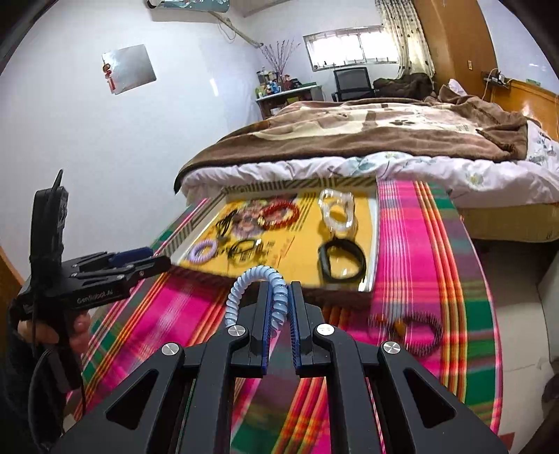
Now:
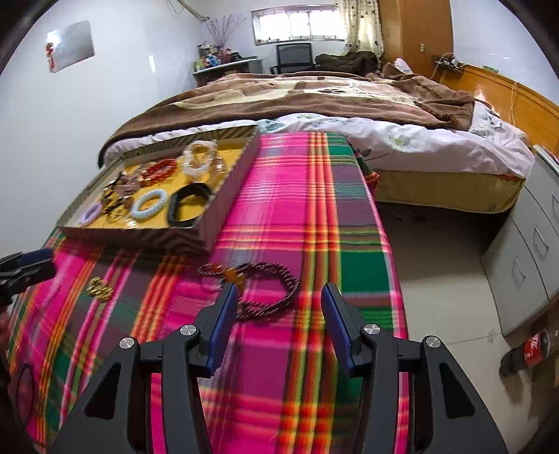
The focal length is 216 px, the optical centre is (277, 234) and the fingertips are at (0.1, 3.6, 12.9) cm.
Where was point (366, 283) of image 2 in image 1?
[481, 323]
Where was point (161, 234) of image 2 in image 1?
[333, 291]
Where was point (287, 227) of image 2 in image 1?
[425, 281]
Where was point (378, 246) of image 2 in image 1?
[485, 296]
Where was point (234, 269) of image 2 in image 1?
[400, 321]
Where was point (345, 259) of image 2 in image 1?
[467, 307]
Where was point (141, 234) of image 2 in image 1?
[306, 289]
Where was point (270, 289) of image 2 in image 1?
[423, 333]
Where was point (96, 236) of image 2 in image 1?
[220, 280]
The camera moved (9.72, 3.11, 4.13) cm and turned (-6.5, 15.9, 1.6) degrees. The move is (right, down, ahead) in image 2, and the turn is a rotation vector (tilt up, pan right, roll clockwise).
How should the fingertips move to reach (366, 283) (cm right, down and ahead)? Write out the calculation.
In image 1: (481, 323)
Lens distortion: too large to triangulate
Estimated depth ~ 14.6 cm
Right of the camera ~ 6.5 cm
Down from the camera ~ 3.6 cm
Offset = (right, down, depth) - fingertips = (6.5, 3.6, 14.6) - (0.1, 3.6, 12.9) = (6.4, 0.0, 1.7) cm
Would closing now pinch that exact spot? no
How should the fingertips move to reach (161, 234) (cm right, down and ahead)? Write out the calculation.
In image 1: (333, 291)
Lens distortion: too large to triangulate
Estimated depth ~ 16.5 cm
Right of the camera ~ -9.9 cm
Down from the camera ~ 0.0 cm
Offset = (right, down, depth) - fingertips = (-9.9, 0.0, 16.5) - (0.1, 3.6, 12.9) = (-10.0, -3.6, 3.6) cm
Would closing now pinch that exact spot? no
